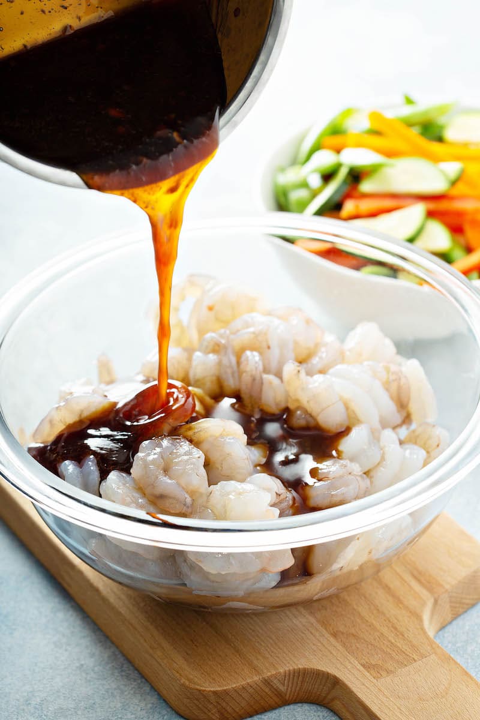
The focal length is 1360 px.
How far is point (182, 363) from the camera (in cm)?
63.5
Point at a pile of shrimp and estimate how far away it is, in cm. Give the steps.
Pixel: (261, 385)
Opposite edges: (36, 440), (431, 391)
Apparent size = sqrt((431 - 36)^2 + (440 - 391)^2) = 398 px
Physical size: about 17.5 cm
Distance = focal length * physical size / apparent size = 1360 * 17.5 / 398 = 59.8 cm
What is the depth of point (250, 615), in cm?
56.7
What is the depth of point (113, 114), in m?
0.522
